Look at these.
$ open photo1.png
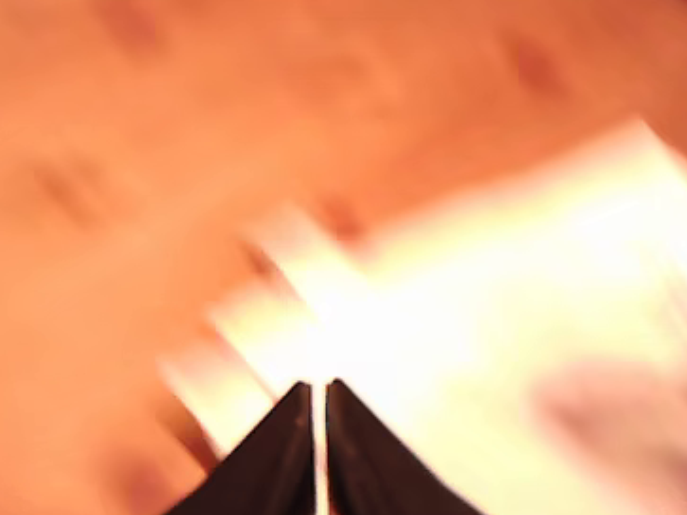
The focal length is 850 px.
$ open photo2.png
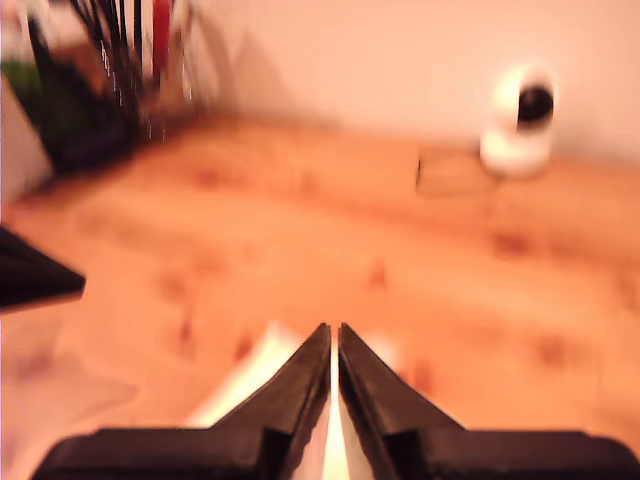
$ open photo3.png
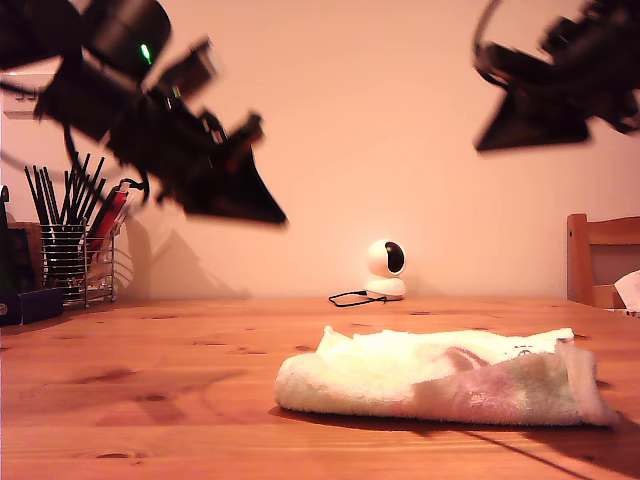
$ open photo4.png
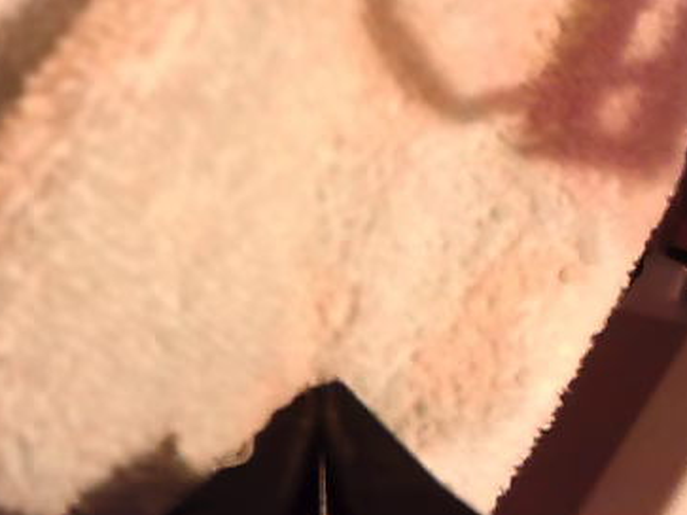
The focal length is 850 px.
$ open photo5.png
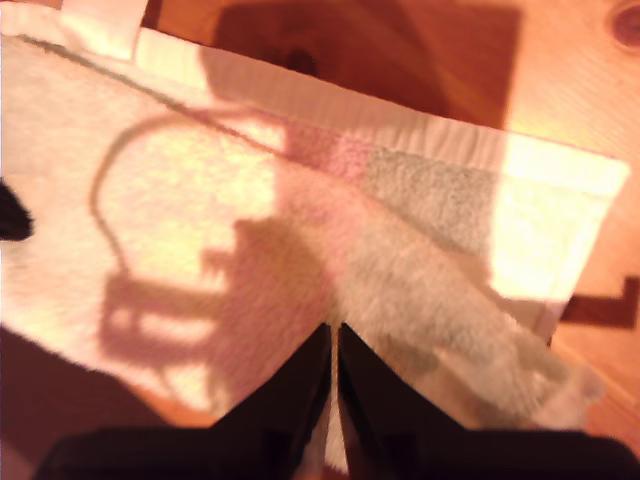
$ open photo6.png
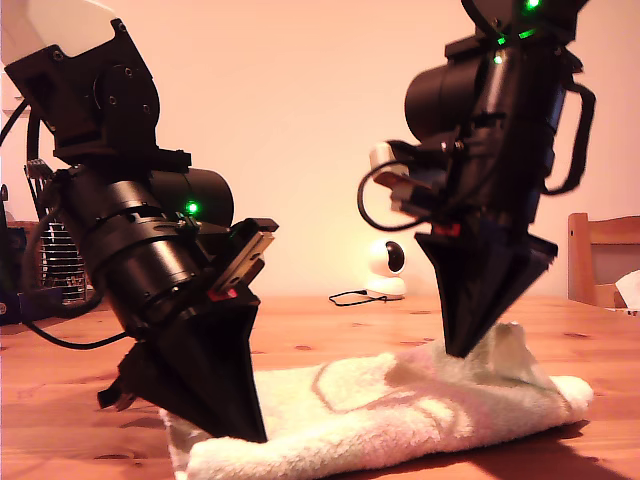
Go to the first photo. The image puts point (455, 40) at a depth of 18.2 inches.
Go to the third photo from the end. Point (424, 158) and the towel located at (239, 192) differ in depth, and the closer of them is the towel located at (239, 192).
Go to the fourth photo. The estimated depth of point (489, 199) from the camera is 5.6 inches.
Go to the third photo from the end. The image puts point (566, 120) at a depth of 5.9 inches.
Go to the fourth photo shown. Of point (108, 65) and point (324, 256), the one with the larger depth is point (324, 256).
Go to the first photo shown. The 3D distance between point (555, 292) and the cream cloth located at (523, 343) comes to 1.3 inches.
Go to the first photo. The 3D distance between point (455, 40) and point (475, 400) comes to 8.9 inches.
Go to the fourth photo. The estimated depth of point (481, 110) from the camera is 5.4 inches.
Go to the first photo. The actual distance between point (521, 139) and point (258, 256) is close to 6.0 inches.
